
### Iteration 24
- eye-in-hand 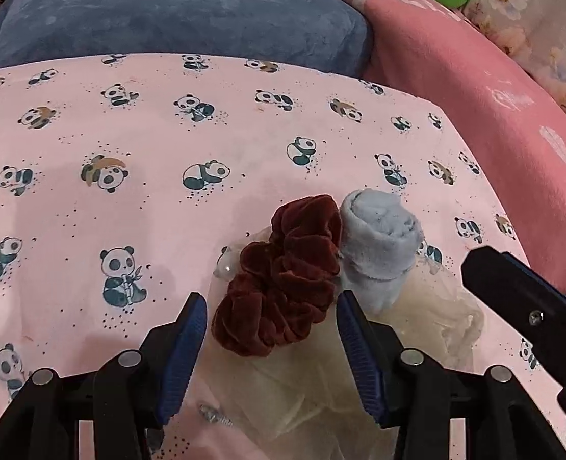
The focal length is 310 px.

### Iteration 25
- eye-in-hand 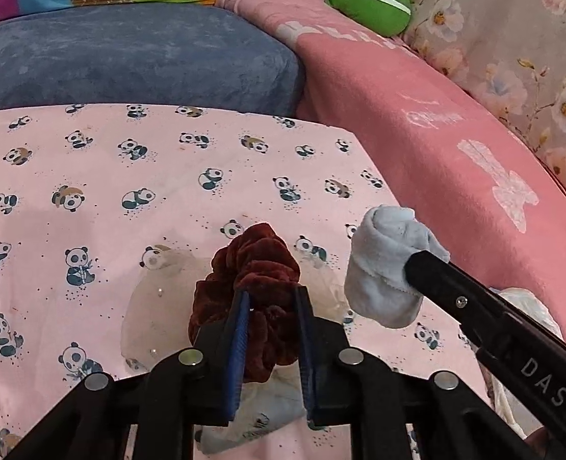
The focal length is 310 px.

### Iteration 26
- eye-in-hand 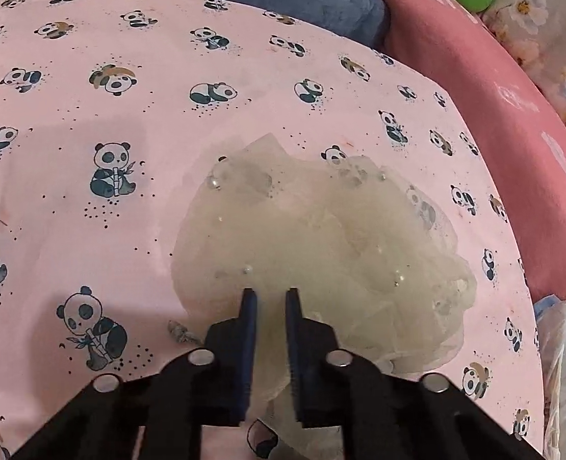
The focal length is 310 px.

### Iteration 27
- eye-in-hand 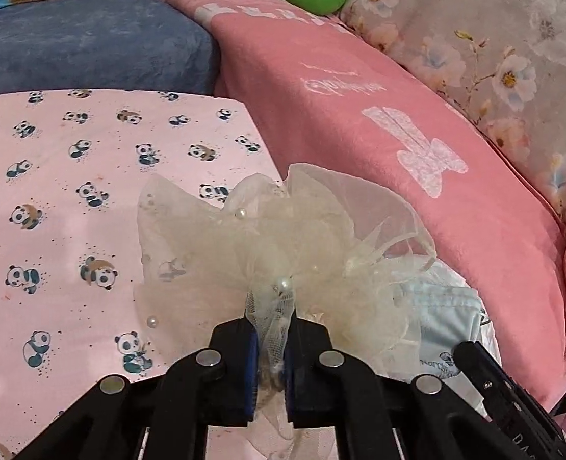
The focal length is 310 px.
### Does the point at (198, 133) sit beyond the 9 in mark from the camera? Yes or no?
yes

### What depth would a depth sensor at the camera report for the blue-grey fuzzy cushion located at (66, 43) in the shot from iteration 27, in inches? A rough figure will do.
17 in

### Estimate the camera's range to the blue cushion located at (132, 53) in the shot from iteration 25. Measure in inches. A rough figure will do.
18 in

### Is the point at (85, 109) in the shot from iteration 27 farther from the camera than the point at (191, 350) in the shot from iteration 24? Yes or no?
yes

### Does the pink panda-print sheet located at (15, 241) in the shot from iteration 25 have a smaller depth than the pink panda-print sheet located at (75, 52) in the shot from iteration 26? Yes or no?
no

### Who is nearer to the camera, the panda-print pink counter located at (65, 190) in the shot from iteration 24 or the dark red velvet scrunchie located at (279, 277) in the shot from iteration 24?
the dark red velvet scrunchie

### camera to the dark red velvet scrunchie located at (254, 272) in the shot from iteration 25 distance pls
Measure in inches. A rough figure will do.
5 in

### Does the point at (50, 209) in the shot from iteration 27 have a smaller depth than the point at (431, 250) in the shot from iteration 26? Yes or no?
no

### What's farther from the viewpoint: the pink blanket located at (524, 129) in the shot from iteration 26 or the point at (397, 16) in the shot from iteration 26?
the point at (397, 16) in the shot from iteration 26

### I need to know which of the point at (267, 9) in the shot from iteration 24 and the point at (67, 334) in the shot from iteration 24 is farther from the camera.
the point at (267, 9) in the shot from iteration 24

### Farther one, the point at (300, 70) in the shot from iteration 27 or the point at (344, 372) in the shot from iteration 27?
the point at (300, 70) in the shot from iteration 27

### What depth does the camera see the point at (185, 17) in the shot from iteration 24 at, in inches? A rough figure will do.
14 in

